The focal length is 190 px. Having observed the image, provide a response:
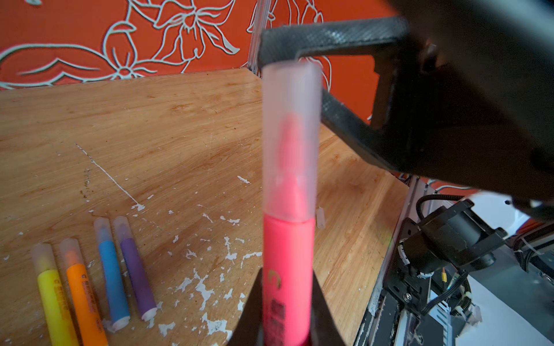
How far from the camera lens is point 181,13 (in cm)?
54.5

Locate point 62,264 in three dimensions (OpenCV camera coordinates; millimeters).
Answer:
(-260, 109, 230)

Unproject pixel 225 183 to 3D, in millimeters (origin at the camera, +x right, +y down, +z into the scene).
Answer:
(-110, 31, 378)

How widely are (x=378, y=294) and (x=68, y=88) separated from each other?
0.722 m

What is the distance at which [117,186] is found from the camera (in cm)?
31.1

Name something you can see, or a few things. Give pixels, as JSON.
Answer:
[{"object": "pink pen", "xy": [286, 254]}]

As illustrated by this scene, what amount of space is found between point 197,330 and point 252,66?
83.4 cm

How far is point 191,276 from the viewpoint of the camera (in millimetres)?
261

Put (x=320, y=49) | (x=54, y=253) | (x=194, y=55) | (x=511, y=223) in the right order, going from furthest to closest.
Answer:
(x=194, y=55) > (x=511, y=223) > (x=54, y=253) > (x=320, y=49)

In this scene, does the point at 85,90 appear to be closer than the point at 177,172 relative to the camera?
No

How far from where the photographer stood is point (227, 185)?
1.236 ft

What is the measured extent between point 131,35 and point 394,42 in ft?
2.114

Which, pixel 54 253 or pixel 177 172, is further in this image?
pixel 177 172

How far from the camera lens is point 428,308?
32.3 cm

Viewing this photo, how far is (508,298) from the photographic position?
0.393 metres

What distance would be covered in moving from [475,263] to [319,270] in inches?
8.66

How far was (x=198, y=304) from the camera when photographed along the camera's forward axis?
243 mm

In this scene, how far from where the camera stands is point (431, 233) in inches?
12.18
